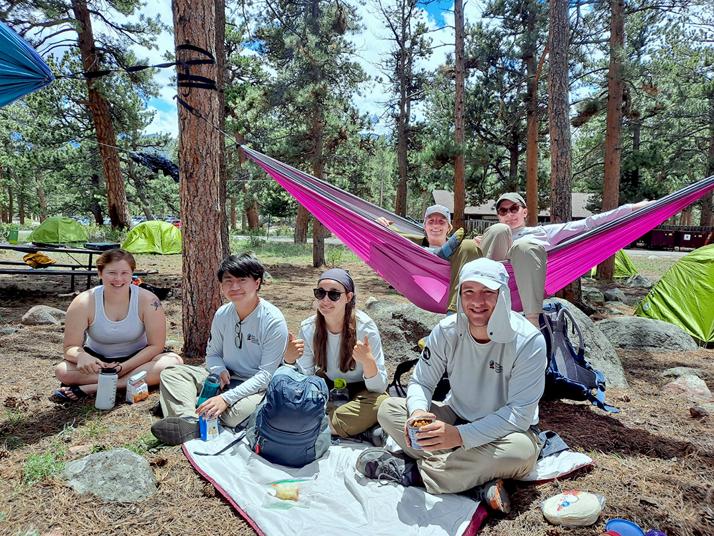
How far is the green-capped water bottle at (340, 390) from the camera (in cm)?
204.7
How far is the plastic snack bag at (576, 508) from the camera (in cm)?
143.2
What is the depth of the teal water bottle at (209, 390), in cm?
195.5
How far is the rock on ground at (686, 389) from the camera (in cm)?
264.1
